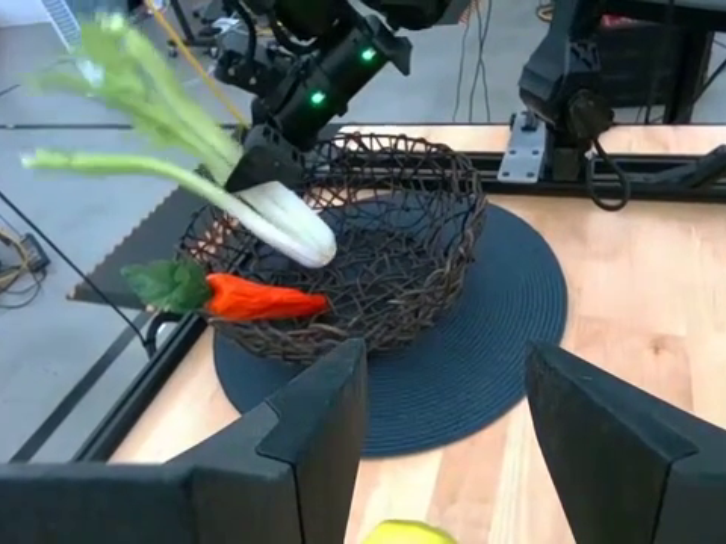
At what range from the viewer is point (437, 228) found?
1.870 feet

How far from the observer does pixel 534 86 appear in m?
0.529

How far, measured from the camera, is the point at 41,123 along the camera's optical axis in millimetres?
3880

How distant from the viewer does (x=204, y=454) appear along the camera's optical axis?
0.196 ft

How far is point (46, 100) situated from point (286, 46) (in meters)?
4.783

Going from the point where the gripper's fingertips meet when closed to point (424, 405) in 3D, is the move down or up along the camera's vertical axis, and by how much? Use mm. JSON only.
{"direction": "down", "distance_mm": 97}

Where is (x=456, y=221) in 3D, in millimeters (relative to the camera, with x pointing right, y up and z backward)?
(110, 59, -569)

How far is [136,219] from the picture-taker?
257.6 centimetres

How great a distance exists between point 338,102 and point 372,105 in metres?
2.580

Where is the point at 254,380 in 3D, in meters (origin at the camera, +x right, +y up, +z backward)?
(-0.105, -0.106, -0.488)

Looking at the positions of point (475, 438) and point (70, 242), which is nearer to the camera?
point (475, 438)

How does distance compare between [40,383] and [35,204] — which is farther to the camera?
[35,204]

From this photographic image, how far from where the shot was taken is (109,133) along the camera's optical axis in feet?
11.354

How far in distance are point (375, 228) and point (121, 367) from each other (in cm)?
153.9

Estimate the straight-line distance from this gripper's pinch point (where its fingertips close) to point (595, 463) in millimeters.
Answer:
41

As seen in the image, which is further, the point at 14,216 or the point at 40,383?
the point at 14,216

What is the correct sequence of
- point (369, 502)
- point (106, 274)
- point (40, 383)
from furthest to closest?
point (106, 274) → point (40, 383) → point (369, 502)

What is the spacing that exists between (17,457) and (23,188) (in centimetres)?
211.6

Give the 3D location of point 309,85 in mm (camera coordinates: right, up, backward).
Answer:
(-45, 159, -422)

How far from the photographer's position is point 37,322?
2129 mm

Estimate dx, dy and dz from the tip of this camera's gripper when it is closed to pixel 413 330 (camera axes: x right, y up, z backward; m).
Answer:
(0.031, -0.036, -0.358)

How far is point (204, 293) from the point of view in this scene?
427mm

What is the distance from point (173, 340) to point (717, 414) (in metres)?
0.515

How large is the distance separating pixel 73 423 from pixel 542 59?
1785 millimetres

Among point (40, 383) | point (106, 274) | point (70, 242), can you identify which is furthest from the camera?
point (70, 242)

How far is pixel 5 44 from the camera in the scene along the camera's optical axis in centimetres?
539.6

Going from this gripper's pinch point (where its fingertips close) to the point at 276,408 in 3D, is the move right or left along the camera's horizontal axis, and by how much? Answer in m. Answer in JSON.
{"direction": "left", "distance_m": 0.031}
